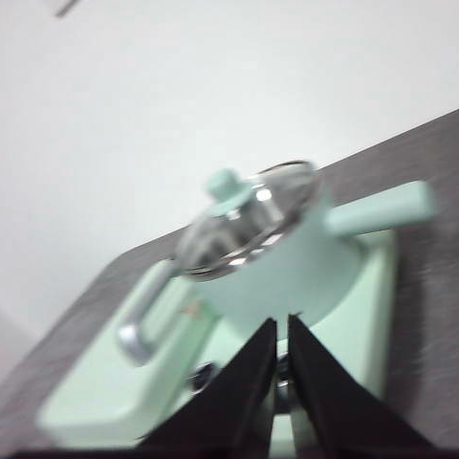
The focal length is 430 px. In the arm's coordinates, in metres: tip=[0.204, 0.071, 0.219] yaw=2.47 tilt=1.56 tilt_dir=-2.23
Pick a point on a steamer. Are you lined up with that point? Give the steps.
Steamer: pixel (287, 269)
Spot straight below the gripper: below the image
Gap right in the image ~ -0.042 m
Gap up in the image ~ 0.196 m
Image right, in the arm's axes = (cos(yaw), sin(yaw)) = (cos(2.47), sin(2.47)) = (-0.783, 0.622)
Image up, in the arm's axes = (-sin(yaw), cos(yaw)) = (-0.622, -0.783)
Move = gap right * image right + gap up * image up = -0.042 * (-0.783, 0.622) + 0.196 * (-0.622, -0.783) = (-0.089, -0.180) m
New position = tip + move = (0.204, 0.071) + (-0.089, -0.180) = (0.115, -0.109) m
Distance to move = sqrt((-0.089)**2 + (-0.180)**2) = 0.201 m
Lined up (within 0.02 m)? 0.201 >= 0.02, so no
